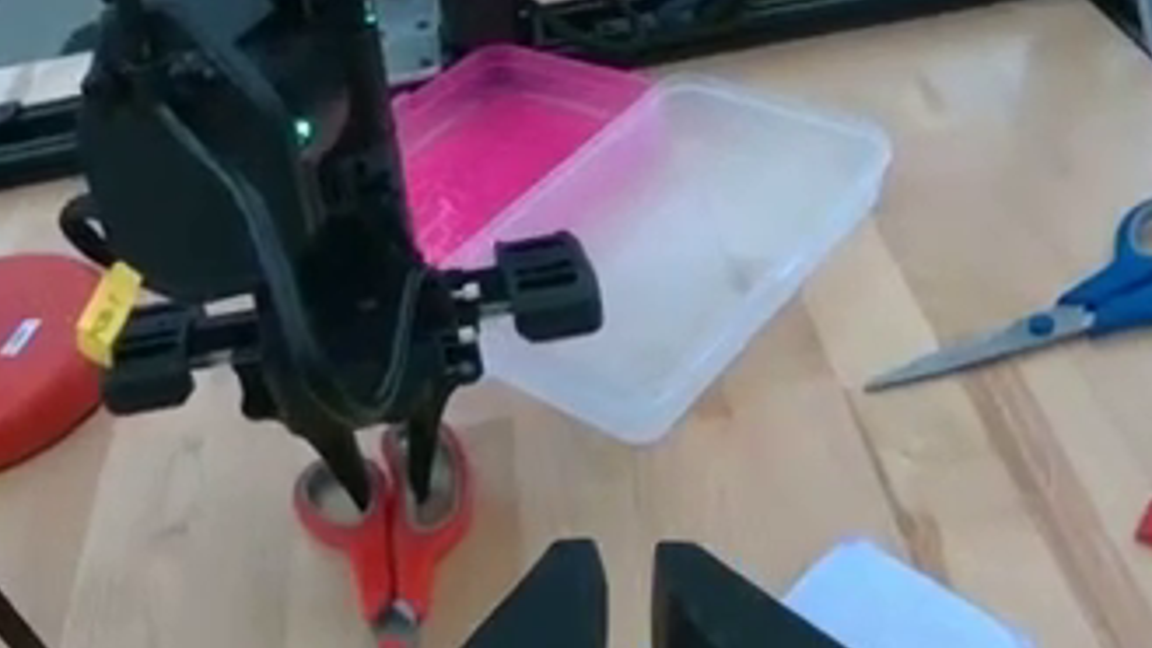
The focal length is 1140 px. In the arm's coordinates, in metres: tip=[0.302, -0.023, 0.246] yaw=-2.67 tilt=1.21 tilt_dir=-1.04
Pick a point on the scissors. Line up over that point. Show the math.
Scissors: pixel (390, 562)
Where the gripper would land: below the image
Gap right in the image ≈ -0.100 m
Gap up in the image ≈ 0.215 m
Image right, in the arm's axes = (cos(yaw), sin(yaw)) = (cos(-2.67), sin(-2.67)) = (-0.891, -0.454)
Image up, in the arm's axes = (-sin(yaw), cos(yaw)) = (0.454, -0.891)
Move = gap right × image right + gap up × image up = -0.100 × (-0.891, -0.454) + 0.215 × (0.454, -0.891) = (0.187, -0.146) m
Goal = tip + move = (0.302, -0.023) + (0.187, -0.146) = (0.489, -0.169) m
Distance to move = √(0.187² + (-0.146)²) = 0.237 m
Lined up already (within 0.02 m)? 0.237 ≥ 0.02, so no
